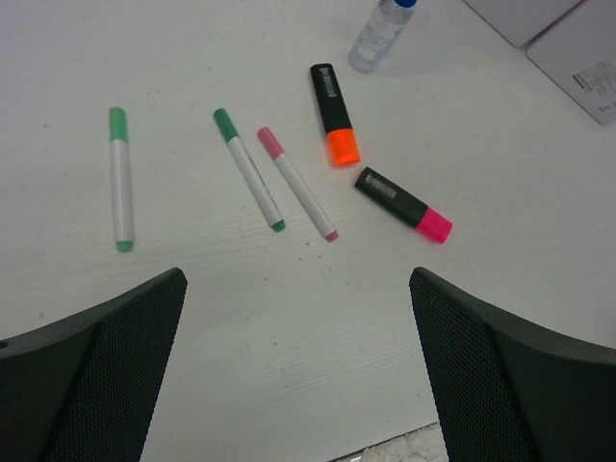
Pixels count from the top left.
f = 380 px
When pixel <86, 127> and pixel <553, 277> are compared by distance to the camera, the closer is pixel <86, 127>.
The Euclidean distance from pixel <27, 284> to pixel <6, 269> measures 1.9 centimeters.
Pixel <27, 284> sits 28.5 centimeters from the camera.
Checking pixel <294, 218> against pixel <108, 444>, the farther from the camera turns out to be pixel <294, 218>.
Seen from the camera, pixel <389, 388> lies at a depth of 34.2 centimeters.
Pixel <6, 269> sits 28.3 centimeters from the camera.
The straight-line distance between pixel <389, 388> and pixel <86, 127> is 35.1 centimeters.
